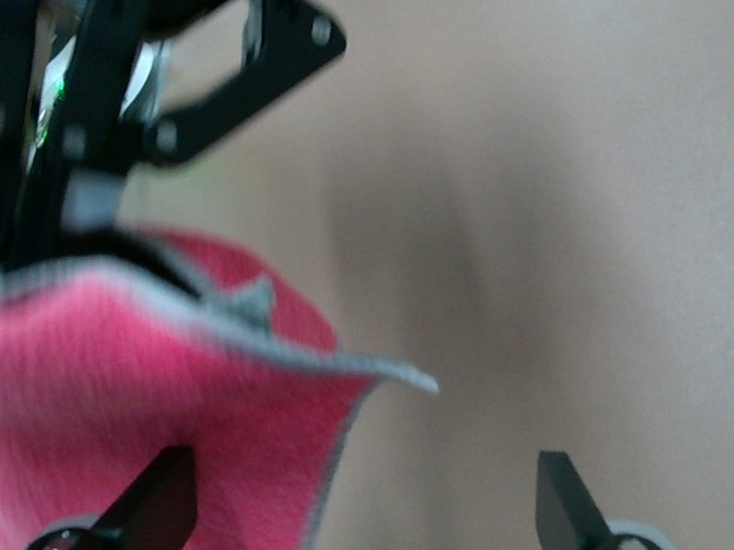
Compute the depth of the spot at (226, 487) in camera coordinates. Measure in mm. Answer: about 161 millimetres
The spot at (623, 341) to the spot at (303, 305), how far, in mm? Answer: about 264 millimetres
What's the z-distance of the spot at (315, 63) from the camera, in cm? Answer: about 18.1 centimetres
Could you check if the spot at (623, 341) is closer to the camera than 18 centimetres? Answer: no
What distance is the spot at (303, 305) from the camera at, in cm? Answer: about 18.2 centimetres
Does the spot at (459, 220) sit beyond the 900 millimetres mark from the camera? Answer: no
